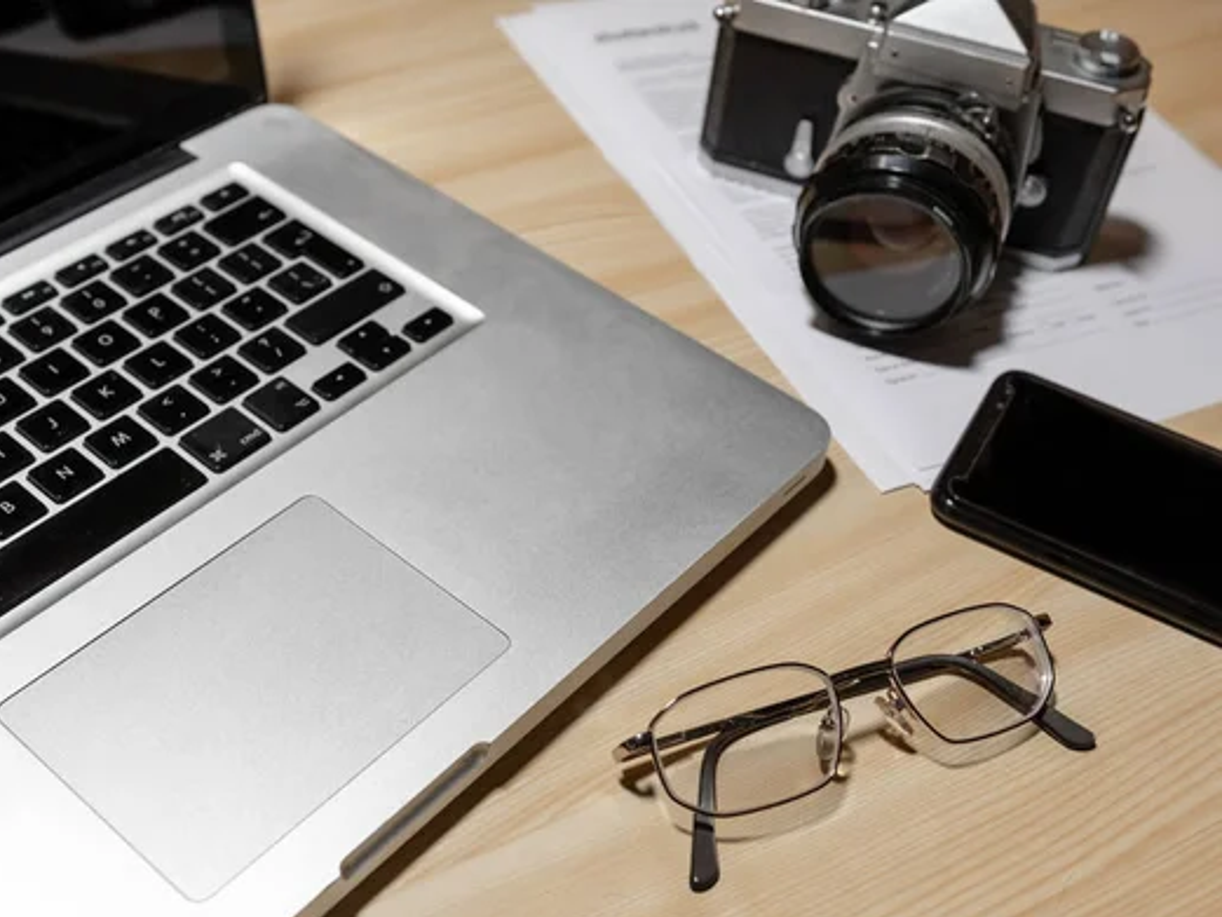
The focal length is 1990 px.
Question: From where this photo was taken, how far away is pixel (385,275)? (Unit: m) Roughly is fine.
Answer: ~0.61m.

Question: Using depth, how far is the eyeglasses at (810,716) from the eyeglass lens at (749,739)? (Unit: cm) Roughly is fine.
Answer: ~2cm.

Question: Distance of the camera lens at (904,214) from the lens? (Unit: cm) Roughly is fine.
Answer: ~61cm.

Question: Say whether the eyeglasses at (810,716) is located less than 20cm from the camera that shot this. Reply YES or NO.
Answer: NO.

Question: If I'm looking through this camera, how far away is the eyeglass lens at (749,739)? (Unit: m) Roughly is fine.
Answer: ~0.54m.

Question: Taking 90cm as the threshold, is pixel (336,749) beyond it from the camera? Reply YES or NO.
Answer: NO.

